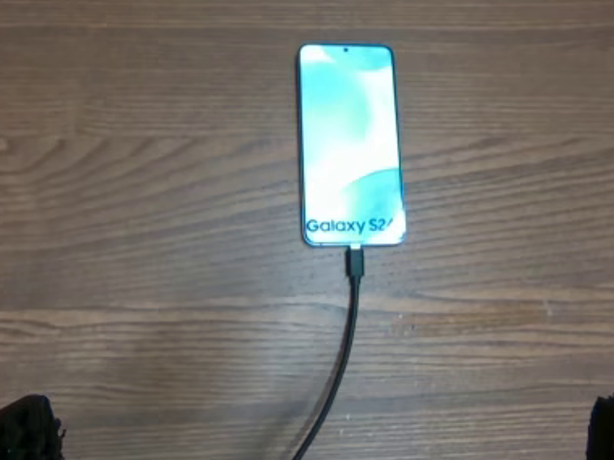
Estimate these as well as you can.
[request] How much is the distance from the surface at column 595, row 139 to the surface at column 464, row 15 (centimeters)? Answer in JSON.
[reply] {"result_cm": 14.9}
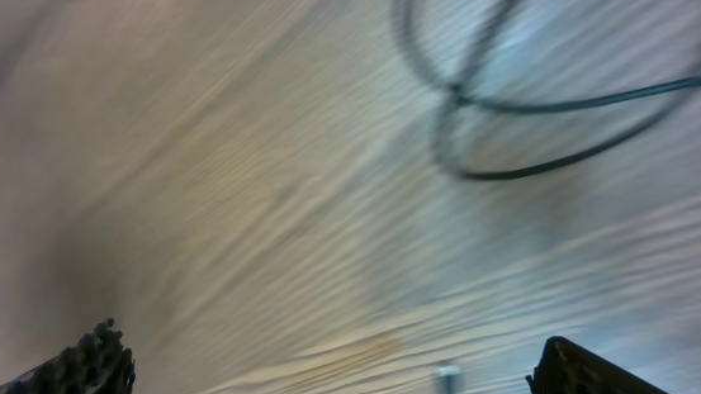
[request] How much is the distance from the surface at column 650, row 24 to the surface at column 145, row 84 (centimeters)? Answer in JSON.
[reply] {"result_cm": 35.2}
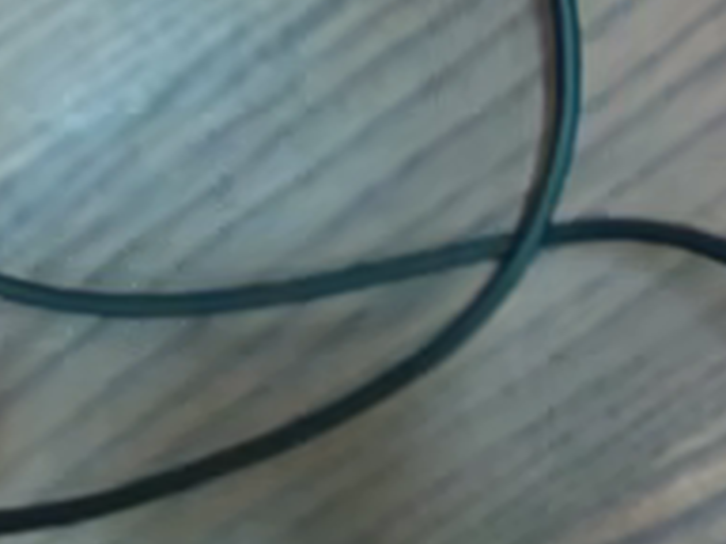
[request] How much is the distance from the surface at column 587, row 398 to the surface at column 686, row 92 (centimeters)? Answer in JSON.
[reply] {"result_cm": 6.4}
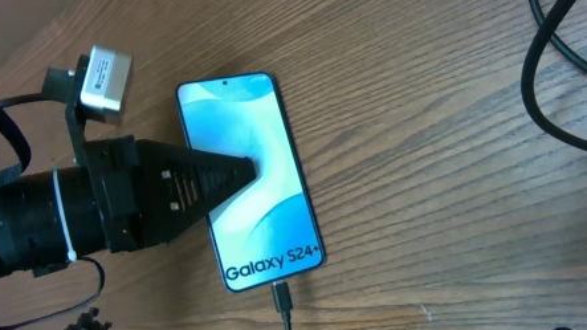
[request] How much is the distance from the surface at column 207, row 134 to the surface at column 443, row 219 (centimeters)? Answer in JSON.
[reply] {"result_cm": 18.2}
